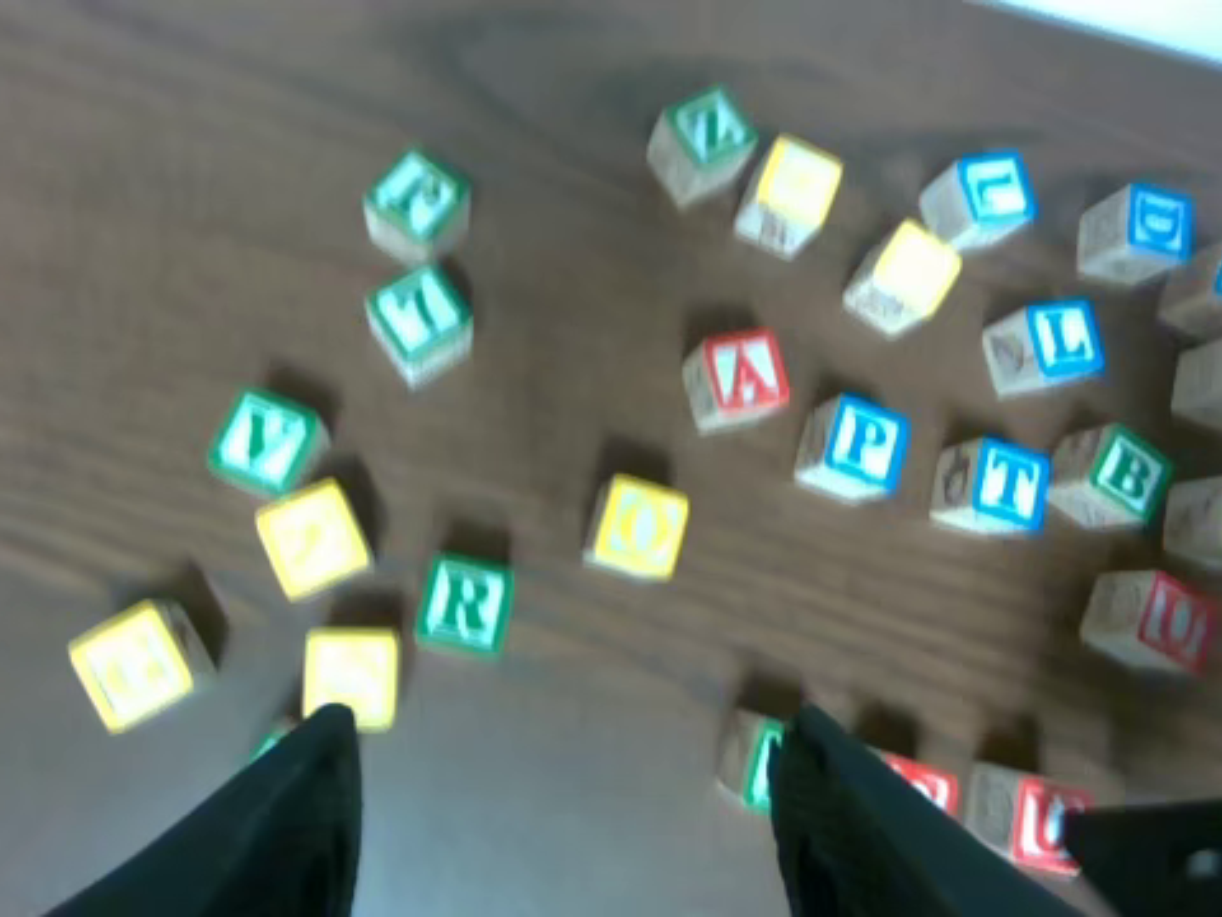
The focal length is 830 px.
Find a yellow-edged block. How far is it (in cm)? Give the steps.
Location: (637, 536)
Endpoints: (627, 571), (651, 485)
Size in the image = √((651 − 627)² + (571 − 485)²) = 89 px
Real size ≈ 3.2 cm
Distance from the camera = focal length × real size ÷ size in the image = 830 × 3.2 ÷ 89 = 29.8 cm
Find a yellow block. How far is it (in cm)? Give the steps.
Location: (309, 526)
Endpoints: (291, 494), (332, 582)
Size in the image = √((332 − 291)² + (582 − 494)²) = 97 px
Real size ≈ 3.3 cm
Distance from the camera = focal length × real size ÷ size in the image = 830 × 3.3 ÷ 97 = 28.2 cm
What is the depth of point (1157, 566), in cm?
35.9
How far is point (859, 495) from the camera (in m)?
0.33
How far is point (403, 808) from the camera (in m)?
0.30
